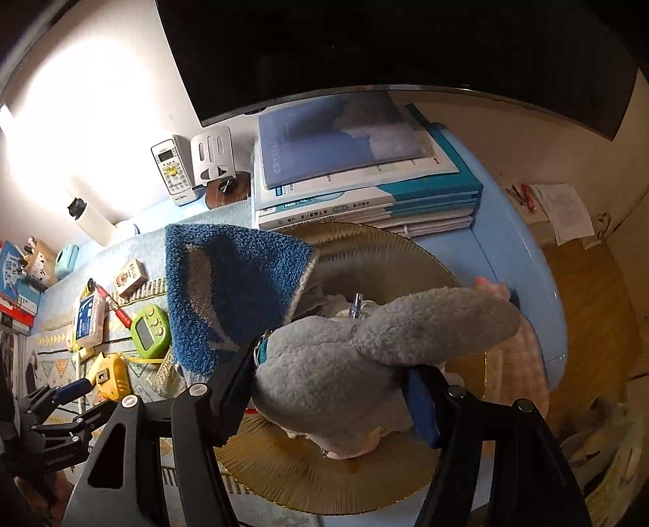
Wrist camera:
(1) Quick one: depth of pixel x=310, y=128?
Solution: 30 cm
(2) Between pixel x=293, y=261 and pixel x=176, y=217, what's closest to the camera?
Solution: pixel x=293, y=261
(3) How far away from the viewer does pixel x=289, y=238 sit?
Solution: 23 cm
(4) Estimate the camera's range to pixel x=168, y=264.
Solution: 16 cm
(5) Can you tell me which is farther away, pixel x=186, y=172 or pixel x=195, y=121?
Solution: pixel x=186, y=172
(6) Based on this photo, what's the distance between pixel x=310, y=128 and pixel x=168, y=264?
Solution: 25 cm
